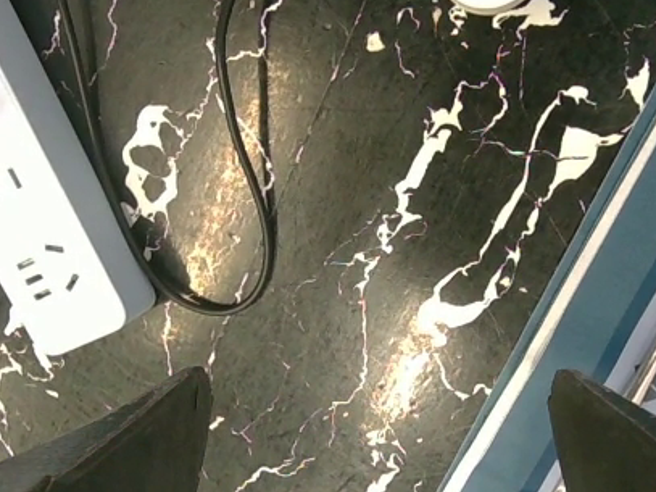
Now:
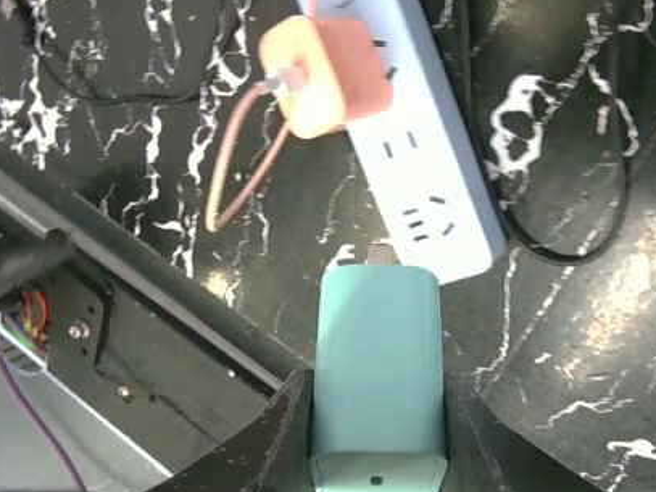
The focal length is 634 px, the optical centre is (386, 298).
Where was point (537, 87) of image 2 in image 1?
[164, 119]
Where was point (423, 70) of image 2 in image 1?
[15, 96]
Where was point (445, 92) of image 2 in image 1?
[55, 124]
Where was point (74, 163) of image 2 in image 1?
out of view
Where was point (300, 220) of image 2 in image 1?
out of view
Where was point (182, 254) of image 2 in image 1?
out of view
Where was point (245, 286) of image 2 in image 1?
out of view
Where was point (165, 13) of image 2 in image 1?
out of view
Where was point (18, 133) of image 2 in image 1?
out of view
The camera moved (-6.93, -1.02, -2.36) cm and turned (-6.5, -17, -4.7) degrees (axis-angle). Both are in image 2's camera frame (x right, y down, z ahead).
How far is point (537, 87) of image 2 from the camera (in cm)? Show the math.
Match in image 1: (164, 119)
Lens distortion: small
Without the rotation = (164, 119) rotated by (6.5, 17, 4.7) degrees = (374, 40)
Shift in x = 374 - 537 = -163 px
Pixels from centre = 374 - 386 = -12 px
Depth = (focal length * move right - pixels from centre * move ahead) / shift = (634 * (-6.93) - (-12) * (-2.36)) / (-163) = (-4393.62 - 28.32) / (-163) = -4421.94 / (-163) = 27.1 cm
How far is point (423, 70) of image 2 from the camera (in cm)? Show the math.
Match in image 1: (15, 96)
Lens distortion: small
Without the rotation = (15, 96) rotated by (6.5, 17, 4.7) degrees = (244, 21)
Shift in x = 244 - 423 = -179 px
Pixels from centre = 244 - 386 = -142 px
Depth = (focal length * move right - pixels from centre * move ahead) / shift = (634 * (-6.93) - (-142) * (-2.36)) / (-179) = (-4393.62 - 335.12) / (-179) = -4728.74 / (-179) = 26.4 cm
